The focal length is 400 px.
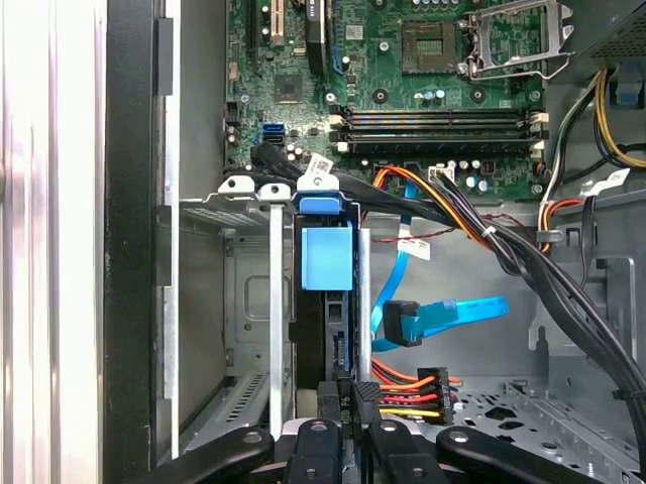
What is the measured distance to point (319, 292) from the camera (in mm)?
169

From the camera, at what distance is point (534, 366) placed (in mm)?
315

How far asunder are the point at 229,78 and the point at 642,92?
32.4 centimetres

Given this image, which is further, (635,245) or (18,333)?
(18,333)

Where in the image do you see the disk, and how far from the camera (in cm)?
[326, 258], 16.5 cm

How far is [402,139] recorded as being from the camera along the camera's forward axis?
0.28 m

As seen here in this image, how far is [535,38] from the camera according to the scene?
30.4 cm

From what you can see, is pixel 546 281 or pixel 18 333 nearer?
pixel 546 281

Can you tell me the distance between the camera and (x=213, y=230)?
0.29 meters

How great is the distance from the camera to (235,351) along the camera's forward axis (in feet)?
1.05

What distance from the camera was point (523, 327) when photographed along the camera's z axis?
0.32m

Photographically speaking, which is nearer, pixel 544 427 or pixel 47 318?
pixel 544 427

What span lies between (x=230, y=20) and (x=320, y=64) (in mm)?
101

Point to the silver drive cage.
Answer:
(252, 217)

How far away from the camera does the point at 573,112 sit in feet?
0.97

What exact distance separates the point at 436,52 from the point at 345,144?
0.353 feet

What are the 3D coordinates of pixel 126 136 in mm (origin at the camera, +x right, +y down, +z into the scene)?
(-74, -42, 153)

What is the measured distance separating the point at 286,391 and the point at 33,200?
300 millimetres

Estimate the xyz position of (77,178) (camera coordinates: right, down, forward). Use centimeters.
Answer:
(-20.5, -5.7, 33.5)
